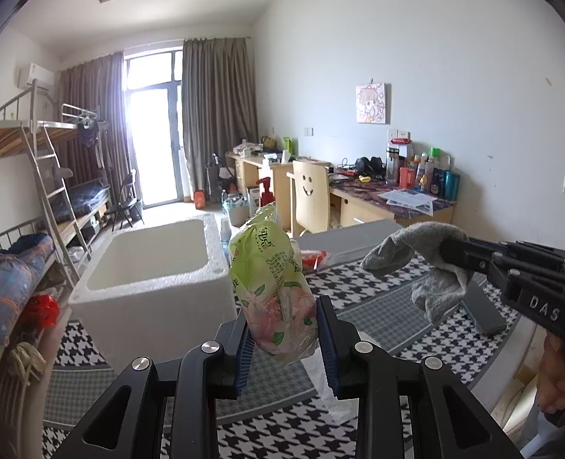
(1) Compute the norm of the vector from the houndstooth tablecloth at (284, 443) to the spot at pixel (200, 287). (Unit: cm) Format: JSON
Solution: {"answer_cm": 18.9}
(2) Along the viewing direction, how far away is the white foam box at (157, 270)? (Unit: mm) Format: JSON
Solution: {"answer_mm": 322}
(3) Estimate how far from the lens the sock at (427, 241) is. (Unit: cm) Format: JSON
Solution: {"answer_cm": 14.4}
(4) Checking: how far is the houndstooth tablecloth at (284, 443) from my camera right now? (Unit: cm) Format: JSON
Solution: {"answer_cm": 17.2}
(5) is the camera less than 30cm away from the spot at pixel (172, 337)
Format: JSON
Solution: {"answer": true}
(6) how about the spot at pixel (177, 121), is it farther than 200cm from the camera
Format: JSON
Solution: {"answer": true}
